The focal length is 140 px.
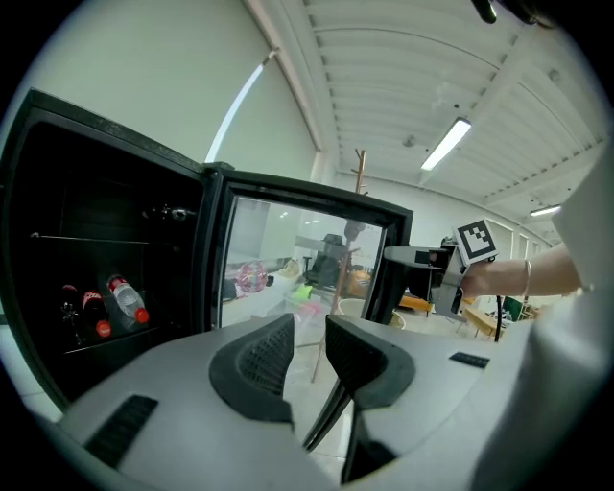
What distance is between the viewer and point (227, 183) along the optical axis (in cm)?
25.0

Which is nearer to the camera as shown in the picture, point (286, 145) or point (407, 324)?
point (286, 145)

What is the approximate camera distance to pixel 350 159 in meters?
2.97

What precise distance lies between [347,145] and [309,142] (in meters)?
0.99

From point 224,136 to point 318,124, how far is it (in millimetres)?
1589

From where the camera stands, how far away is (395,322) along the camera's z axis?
3.437 ft

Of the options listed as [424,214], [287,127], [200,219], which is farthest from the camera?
[424,214]

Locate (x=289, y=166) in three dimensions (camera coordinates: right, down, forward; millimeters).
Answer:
(-242, -945, 1640)

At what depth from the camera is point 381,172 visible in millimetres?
3032

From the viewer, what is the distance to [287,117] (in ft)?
4.22

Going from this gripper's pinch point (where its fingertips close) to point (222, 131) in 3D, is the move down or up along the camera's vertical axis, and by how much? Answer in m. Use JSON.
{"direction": "up", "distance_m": 0.781}

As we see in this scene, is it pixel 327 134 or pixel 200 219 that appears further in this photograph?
pixel 327 134

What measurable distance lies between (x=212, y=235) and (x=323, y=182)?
8.274ft

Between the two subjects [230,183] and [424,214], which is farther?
[424,214]

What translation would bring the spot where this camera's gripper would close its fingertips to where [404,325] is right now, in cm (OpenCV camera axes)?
(74.4, 59.7, 82.4)

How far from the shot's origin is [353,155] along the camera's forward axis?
278.9cm

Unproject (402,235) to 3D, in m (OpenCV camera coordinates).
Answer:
(0.158, -0.014, 0.221)

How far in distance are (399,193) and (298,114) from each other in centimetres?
277.2

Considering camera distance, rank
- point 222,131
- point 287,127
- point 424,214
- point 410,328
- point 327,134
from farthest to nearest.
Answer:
point 424,214 > point 327,134 > point 410,328 > point 287,127 > point 222,131

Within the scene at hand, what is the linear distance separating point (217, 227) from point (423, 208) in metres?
3.91

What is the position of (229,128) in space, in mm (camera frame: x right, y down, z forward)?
(-538, -786, 756)

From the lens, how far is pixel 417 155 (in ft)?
6.76

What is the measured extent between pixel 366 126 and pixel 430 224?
252.2cm

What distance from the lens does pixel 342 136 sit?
2.27 meters

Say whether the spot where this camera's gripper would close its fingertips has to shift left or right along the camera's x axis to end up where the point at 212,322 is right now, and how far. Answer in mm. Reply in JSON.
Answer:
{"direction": "left", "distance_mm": 225}

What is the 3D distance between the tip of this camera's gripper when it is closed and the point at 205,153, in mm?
1039

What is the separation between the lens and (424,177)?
8.147 feet
